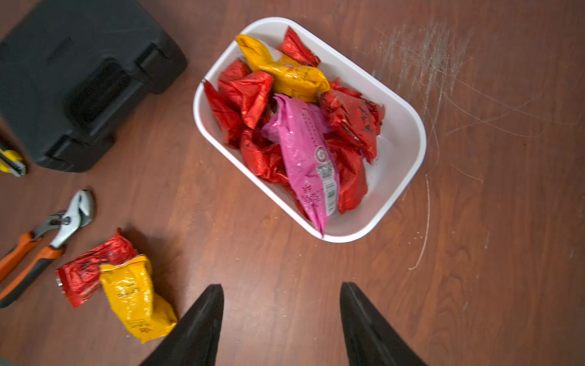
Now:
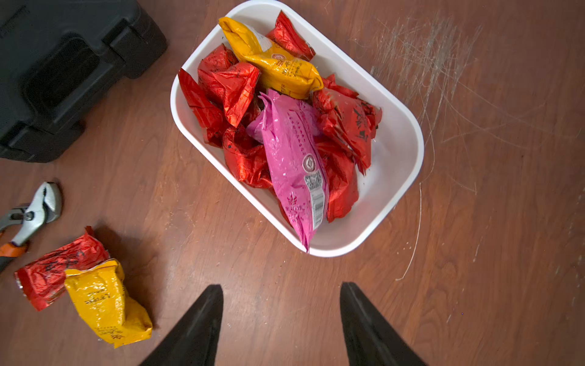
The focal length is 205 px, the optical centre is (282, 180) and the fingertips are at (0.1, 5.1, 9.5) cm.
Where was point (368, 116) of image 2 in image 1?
[372, 113]
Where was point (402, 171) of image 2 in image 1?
[407, 162]
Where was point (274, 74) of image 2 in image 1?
[285, 80]
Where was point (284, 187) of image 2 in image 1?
[299, 178]
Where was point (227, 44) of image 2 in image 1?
[242, 58]
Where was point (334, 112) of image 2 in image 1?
[340, 109]
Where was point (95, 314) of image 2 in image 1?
[126, 308]
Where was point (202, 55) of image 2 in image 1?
[220, 68]
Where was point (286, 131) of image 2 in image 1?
[300, 125]
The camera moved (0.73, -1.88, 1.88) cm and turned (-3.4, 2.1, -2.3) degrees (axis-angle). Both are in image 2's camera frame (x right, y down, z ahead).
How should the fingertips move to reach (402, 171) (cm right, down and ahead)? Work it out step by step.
In image 1: (407, 162)
Lens distortion: small
Corrected for the turn = (407, 162) rotated by (3.4, -2.1, 2.3) degrees = (398, 155)
Shift in y = 155 - 171 = -16 px
Pixels from centre = 155 - 180 = -25 px
Depth = (focal length × move down - pixels from centre × move ahead) / shift = (205 × (-1.88) - (-25) × 1.88) / (-16) = (-385.4 - (-47)) / (-16) = -338.4 / (-16) = 21.1 cm
Right of the camera = (x - centre x) × depth / focal length = (402 - 282) × 21.1 / 205 = 12.4 cm
Down from the camera = (y - centre y) × depth / focal length = (171 - 180) × 21.1 / 205 = -0.9 cm
From the fingertips = (right, down, depth) - fingertips = (12.4, -0.9, 21.1) - (0.1, 5.1, 9.5) = (12.3, -6.0, 11.6) cm
Between the fingers? no
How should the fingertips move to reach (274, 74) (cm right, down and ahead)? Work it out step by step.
In image 1: (285, 80)
Lens distortion: small
Corrected for the turn = (285, 80) rotated by (3.4, -2.1, 2.3) degrees = (282, 65)
Shift in y = 65 - 74 = -9 px, too small to triangulate
Depth by eye ≈ 19.9 cm
Right of the camera ≈ -0.8 cm
Down from the camera ≈ -9.6 cm
From the fingertips = (right, down, depth) - fingertips = (-0.8, -9.6, 19.9) - (0.1, 5.1, 9.5) = (-0.9, -14.7, 10.4) cm
Between the fingers? no
